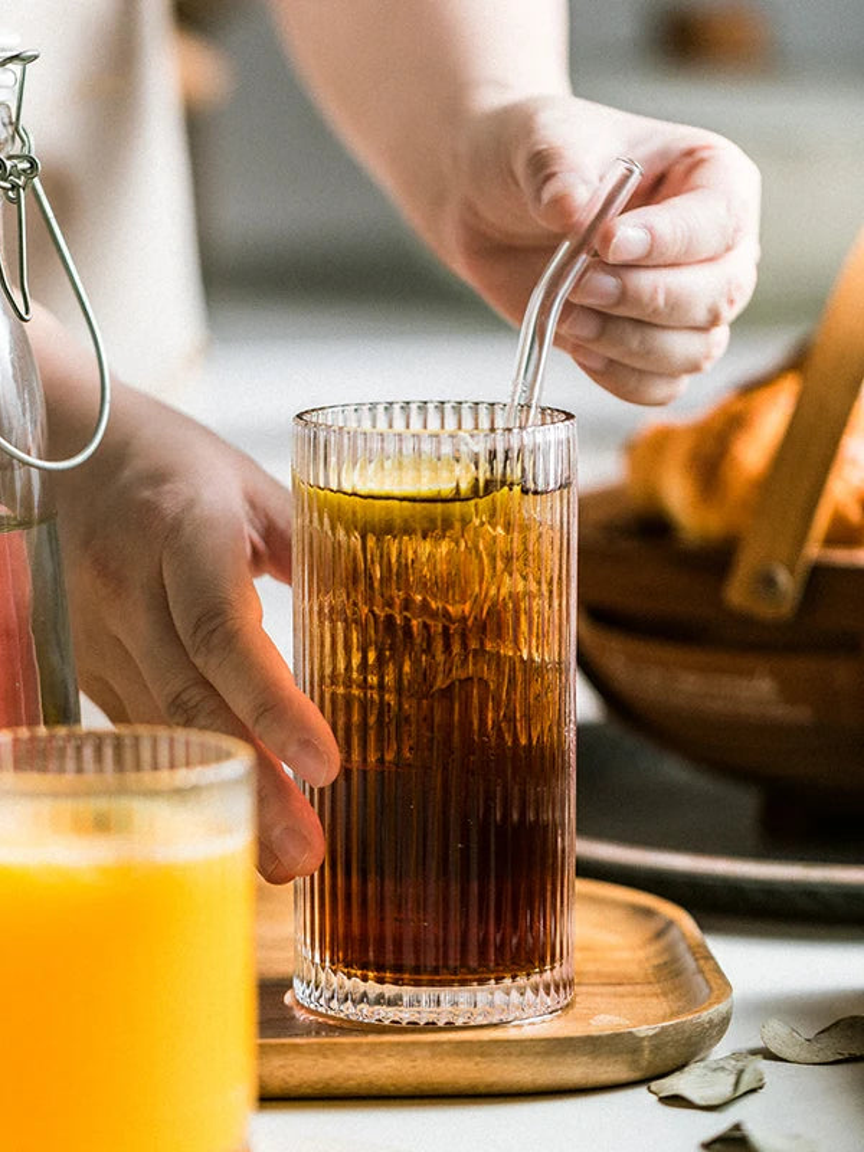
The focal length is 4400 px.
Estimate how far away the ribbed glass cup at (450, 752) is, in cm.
99.1
